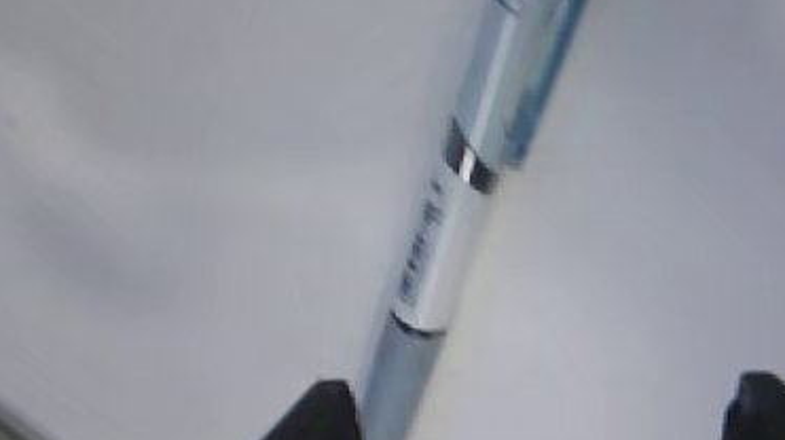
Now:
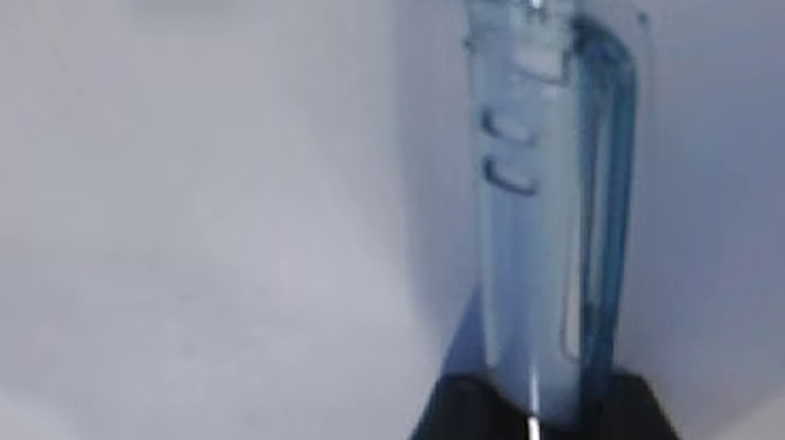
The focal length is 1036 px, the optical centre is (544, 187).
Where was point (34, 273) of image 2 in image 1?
[325, 157]
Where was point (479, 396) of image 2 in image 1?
on the gripper
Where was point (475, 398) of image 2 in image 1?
on the gripper
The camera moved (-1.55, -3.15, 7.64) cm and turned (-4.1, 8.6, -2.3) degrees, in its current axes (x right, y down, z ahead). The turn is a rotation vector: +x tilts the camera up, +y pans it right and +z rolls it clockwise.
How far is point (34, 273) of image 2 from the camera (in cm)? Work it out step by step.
Same point in image 1: (325, 157)
Lens distortion: small
Without the rotation = (325, 157) rotated by (4.1, -8.6, 2.3) degrees = (157, 67)
Parallax in y = 67 − 273 = -206 px
Pixels from centre = 67 − 187 = -120 px
Depth = (focal length × move down − pixels from centre × move ahead) ÷ parallax = (1036 × (-3.15) − (-120) × 7.64) ÷ (-206) = (-3263.4 − (-916.8)) ÷ (-206) = -2346.6 ÷ (-206) = 11.4 cm
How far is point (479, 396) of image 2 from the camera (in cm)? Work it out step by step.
Same point in image 1: it moves with the camera, so can't triangulate
Estimated depth ≈ 10.9 cm
